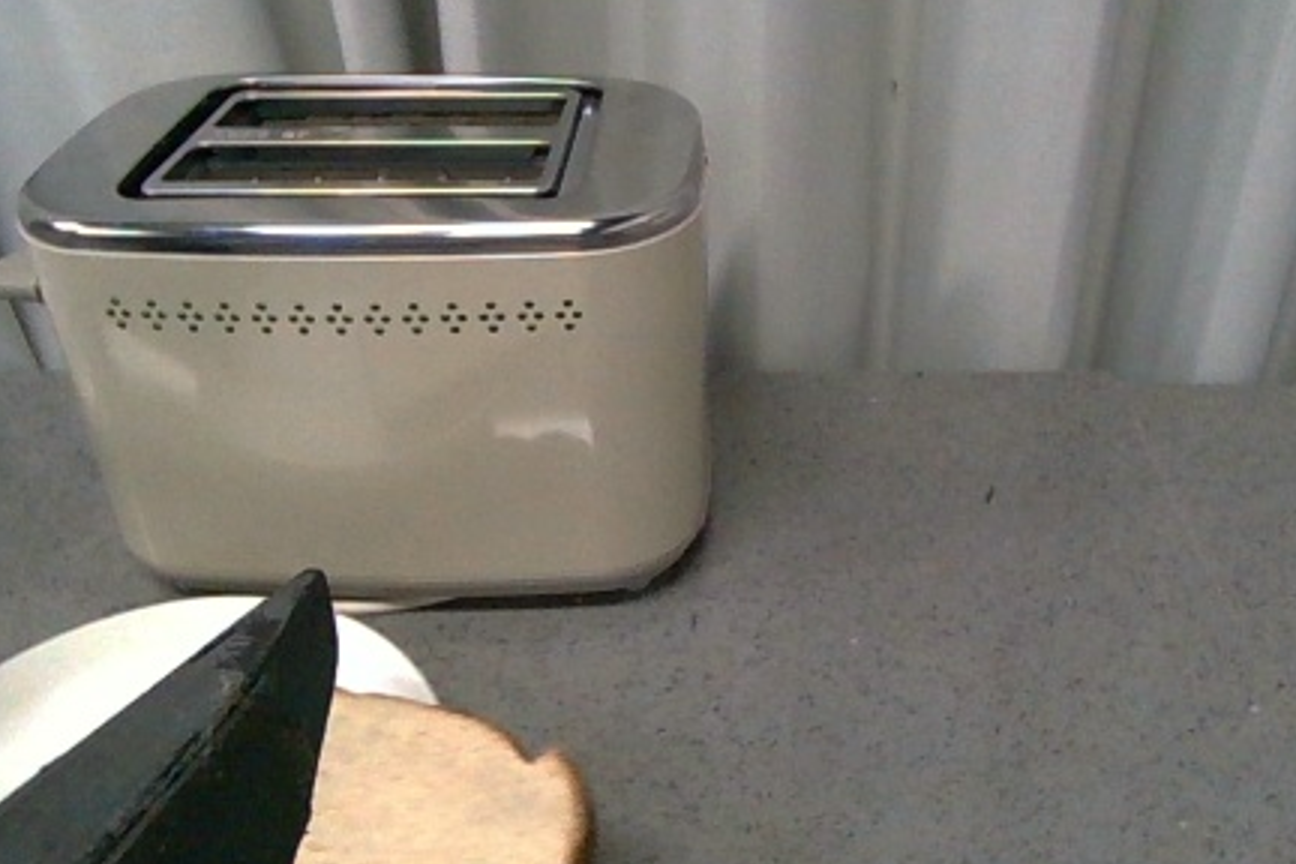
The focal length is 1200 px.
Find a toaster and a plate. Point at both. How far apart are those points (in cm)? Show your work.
Toaster: pixel (385, 319), depth ~ 42.0 cm
Plate: pixel (52, 694), depth ~ 44.4 cm
Gap in the image plane ~ 19.3 cm
Depth gap = 44.4 - 42.0 = 2.4 cm
Straight-line distance = sqrt(gap in the image plane**2 + depth gap**2) = sqrt(19.3**2 + 2.4**2) = 19.4 cm
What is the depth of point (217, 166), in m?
0.449
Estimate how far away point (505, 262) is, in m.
0.407
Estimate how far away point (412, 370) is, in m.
0.429
